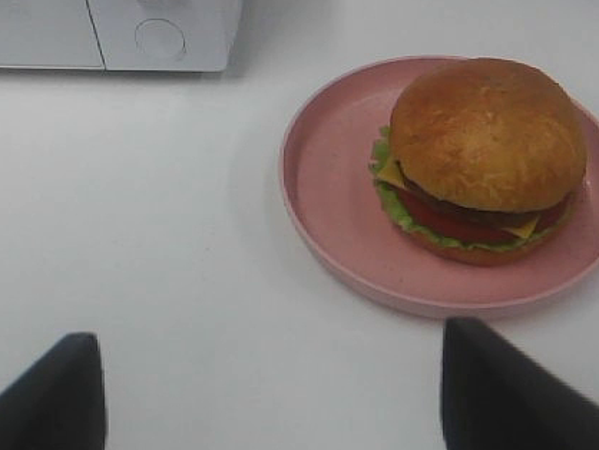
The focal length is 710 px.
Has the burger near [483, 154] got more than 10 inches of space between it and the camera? Yes.
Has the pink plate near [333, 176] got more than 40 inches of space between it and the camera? No.
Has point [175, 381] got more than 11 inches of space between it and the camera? Yes.
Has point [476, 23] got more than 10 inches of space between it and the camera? Yes.
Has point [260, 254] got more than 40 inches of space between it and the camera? No.
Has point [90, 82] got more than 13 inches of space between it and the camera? Yes.
